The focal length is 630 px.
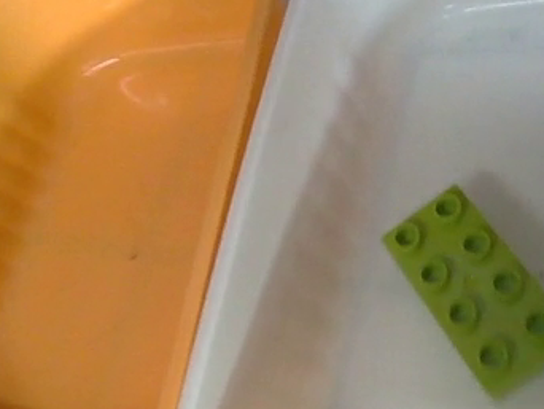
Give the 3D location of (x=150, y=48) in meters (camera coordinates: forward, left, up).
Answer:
(0.319, 0.058, 0.074)

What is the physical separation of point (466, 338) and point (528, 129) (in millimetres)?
84

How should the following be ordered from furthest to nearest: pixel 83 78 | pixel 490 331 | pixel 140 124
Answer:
pixel 83 78 → pixel 140 124 → pixel 490 331

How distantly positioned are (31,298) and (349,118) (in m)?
0.169

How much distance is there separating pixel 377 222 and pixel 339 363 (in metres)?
0.054

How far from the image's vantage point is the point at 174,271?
0.265m

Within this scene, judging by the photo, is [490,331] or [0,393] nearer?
[490,331]

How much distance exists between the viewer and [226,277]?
0.178 meters

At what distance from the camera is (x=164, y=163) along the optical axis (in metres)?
0.292

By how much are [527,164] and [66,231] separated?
20.6cm

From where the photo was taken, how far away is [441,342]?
0.205 metres

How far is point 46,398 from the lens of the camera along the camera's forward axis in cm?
26.8

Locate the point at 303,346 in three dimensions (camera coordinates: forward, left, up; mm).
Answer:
(210, -11, -48)

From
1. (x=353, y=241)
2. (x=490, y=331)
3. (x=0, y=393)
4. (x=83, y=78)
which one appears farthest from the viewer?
(x=83, y=78)

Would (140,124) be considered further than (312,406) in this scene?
Yes

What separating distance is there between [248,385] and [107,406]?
9.5 centimetres

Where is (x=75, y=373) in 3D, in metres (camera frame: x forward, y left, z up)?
(0.267, 0.083, -0.072)

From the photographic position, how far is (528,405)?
0.185 meters

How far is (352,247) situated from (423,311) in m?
0.035

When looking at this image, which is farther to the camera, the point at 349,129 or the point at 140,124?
the point at 140,124

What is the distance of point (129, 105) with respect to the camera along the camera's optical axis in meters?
0.318

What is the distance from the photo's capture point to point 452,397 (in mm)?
195

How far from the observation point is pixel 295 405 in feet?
0.672
